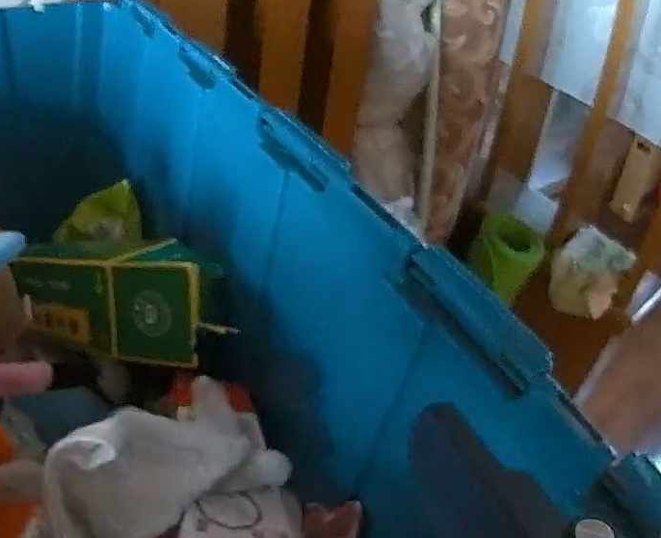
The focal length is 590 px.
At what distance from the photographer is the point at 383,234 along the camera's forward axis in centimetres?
21.1

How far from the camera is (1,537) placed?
0.158 meters

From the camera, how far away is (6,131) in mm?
472

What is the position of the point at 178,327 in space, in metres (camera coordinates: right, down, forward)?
(-0.077, 0.030, 0.297)

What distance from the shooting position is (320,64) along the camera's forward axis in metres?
0.906

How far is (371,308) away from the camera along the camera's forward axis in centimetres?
21.8

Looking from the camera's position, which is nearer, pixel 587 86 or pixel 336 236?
pixel 336 236

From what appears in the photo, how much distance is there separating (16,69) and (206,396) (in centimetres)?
37.2

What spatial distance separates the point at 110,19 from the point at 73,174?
0.515 feet

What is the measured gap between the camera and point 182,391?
11.05 inches

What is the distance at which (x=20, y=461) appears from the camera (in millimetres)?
178

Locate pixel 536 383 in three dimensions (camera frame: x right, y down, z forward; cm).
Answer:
(6.1, 3.3, 16.4)

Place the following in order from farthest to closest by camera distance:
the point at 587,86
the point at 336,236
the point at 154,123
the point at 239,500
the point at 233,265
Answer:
the point at 587,86, the point at 154,123, the point at 233,265, the point at 336,236, the point at 239,500

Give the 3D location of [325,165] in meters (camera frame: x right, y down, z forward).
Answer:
(-0.002, -0.043, 0.246)

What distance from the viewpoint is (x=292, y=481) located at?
0.270 m

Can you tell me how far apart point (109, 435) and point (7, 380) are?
79mm

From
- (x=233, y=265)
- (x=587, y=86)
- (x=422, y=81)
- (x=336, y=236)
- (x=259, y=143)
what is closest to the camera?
(x=336, y=236)

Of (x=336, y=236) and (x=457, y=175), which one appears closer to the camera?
(x=336, y=236)

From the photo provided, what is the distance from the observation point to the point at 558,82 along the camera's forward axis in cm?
120.3

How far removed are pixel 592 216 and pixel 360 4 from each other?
0.759 meters

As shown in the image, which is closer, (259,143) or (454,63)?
(259,143)

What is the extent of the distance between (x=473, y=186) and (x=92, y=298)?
112.2cm

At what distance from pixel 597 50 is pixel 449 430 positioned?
1.237 meters
